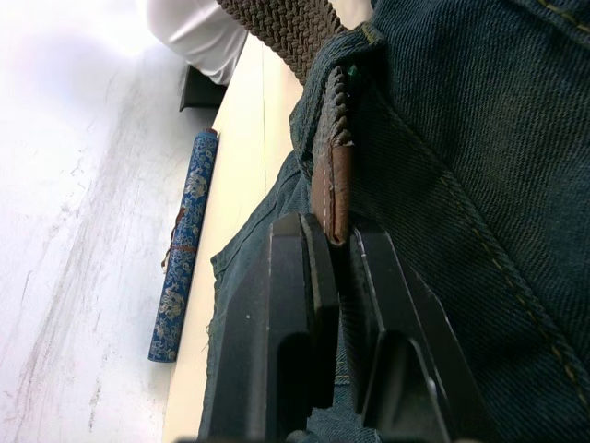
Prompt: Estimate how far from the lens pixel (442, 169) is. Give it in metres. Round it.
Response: 0.10

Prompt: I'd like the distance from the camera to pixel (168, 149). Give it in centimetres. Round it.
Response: 86

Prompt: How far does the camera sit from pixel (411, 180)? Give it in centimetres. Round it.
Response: 10

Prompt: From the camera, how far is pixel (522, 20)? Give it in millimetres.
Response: 84

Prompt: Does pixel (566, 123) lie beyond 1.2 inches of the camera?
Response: yep

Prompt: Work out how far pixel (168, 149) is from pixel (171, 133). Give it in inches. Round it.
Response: 2

